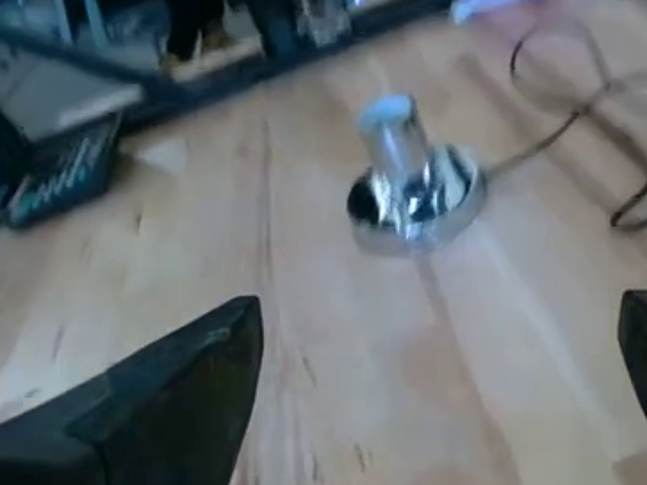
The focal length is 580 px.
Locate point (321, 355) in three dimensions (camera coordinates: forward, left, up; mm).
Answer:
(341, 0, -65)

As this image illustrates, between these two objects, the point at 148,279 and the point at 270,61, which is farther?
the point at 270,61

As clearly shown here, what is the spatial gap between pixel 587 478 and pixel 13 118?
735mm

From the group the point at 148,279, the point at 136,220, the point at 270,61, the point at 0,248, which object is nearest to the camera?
the point at 148,279

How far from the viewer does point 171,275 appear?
1.527ft

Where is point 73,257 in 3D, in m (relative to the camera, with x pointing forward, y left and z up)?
(0.548, 0.219, -0.013)

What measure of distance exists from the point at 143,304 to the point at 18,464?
1.365ft

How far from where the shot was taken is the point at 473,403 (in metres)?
0.28

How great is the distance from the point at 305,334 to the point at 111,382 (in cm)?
28.6

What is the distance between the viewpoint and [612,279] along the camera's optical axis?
29.6cm

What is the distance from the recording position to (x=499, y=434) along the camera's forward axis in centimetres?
26.1

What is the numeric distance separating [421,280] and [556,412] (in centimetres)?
11.9

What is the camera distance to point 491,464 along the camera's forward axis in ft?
0.83

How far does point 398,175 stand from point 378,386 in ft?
0.45

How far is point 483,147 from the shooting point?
42.9cm

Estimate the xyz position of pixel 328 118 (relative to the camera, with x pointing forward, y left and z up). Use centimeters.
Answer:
(56.3, -0.6, 11.9)

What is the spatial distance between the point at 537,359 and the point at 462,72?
33.2cm

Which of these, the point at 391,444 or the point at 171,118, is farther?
the point at 171,118

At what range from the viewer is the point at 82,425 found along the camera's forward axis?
0.215 ft

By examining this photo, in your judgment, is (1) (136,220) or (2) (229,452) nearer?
(2) (229,452)

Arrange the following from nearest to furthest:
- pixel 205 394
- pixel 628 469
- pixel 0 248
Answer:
pixel 205 394 < pixel 628 469 < pixel 0 248

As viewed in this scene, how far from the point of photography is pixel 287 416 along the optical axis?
1.048 feet

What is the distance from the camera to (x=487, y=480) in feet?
0.81
